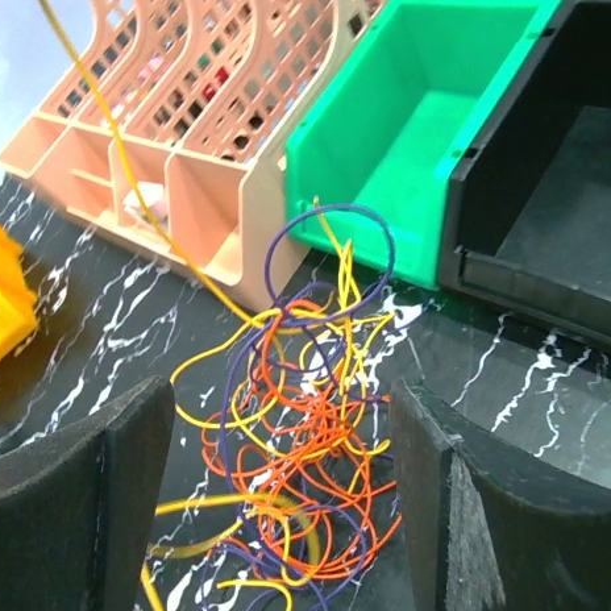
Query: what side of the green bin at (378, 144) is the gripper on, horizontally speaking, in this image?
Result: left
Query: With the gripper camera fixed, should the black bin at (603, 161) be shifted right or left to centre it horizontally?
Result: left
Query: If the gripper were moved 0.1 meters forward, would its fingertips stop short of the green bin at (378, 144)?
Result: yes
